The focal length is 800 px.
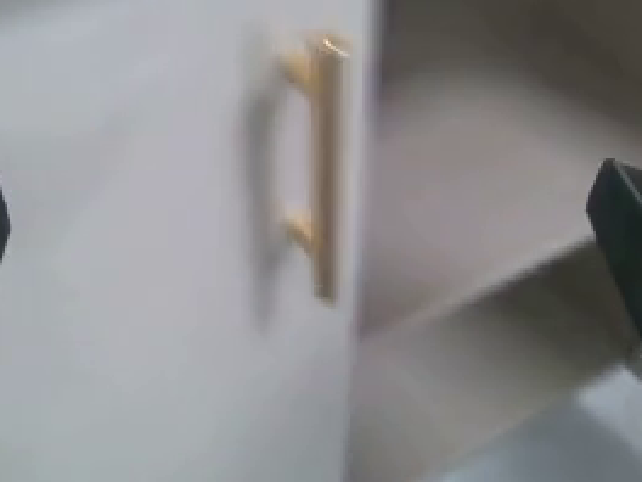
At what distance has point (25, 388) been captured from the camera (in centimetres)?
34.3

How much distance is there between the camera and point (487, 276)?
0.589 meters

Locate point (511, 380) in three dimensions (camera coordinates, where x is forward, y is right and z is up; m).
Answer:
(0.850, 0.197, -0.146)

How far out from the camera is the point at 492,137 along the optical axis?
68.9cm

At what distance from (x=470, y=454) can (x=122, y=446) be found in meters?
0.462

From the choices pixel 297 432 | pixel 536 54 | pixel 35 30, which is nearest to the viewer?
pixel 35 30

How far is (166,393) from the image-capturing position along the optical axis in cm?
41.0

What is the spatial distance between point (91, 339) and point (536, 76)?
535 mm

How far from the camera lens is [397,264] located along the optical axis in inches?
23.28

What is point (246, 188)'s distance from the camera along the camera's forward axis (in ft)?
1.098

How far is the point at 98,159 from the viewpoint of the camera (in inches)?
10.97

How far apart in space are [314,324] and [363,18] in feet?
0.641

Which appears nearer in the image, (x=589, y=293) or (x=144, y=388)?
(x=144, y=388)

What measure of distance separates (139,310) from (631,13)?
535 mm

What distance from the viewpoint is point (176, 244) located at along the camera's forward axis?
33.4 cm

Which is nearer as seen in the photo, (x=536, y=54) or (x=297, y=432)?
(x=297, y=432)

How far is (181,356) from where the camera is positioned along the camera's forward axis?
0.394 meters

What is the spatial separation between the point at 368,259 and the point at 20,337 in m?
0.318

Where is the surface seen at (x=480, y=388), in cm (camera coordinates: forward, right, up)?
(84.2, 16.3, -15.3)

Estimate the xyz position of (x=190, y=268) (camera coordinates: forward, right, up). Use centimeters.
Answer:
(35.1, -5.9, -1.3)

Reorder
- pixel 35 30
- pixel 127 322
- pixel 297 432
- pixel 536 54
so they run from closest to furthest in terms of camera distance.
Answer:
1. pixel 35 30
2. pixel 127 322
3. pixel 297 432
4. pixel 536 54

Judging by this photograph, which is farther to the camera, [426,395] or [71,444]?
[426,395]

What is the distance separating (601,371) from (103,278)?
26.65 inches
